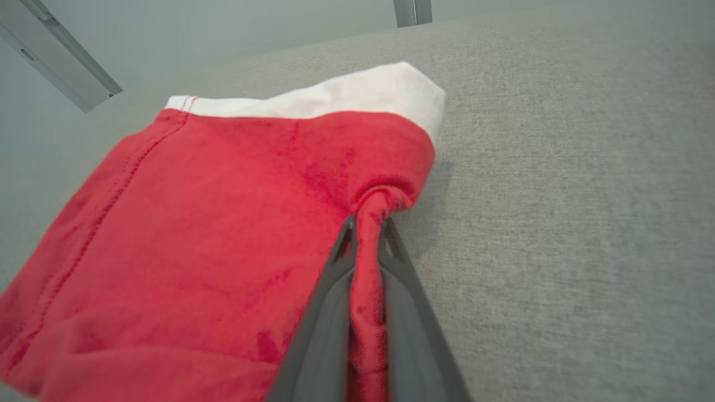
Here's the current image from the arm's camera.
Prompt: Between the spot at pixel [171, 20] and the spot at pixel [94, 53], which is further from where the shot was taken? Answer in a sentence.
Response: The spot at pixel [94, 53] is farther.

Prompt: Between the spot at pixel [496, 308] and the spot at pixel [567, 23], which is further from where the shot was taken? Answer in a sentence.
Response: The spot at pixel [567, 23] is farther.

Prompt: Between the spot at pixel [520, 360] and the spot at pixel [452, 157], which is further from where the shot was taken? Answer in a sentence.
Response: The spot at pixel [452, 157] is farther.

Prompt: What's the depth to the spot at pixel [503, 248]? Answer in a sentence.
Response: I'd say 0.114 m.

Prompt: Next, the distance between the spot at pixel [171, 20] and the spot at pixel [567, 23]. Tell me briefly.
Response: Just about 0.799 m.

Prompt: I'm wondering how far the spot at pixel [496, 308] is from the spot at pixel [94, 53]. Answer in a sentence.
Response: That's roughly 1.176 m.

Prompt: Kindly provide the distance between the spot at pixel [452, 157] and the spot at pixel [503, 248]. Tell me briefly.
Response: 0.056 m or so.

